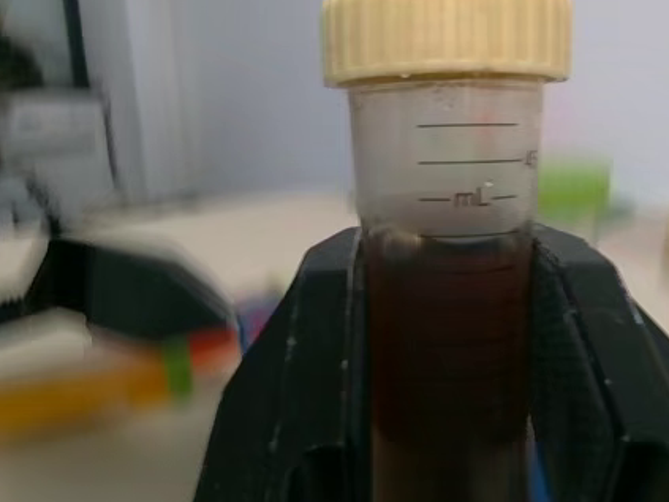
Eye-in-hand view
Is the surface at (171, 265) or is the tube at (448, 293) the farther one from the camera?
My answer is the surface at (171, 265).

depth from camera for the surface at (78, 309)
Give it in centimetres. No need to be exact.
Somewhere near 18 centimetres.

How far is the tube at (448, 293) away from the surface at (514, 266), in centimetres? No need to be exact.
About 1 centimetre apart.

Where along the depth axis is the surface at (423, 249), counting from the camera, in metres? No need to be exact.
That's 0.08 metres.

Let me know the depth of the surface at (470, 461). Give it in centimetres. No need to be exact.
8 centimetres.

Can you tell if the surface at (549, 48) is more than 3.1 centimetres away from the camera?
yes

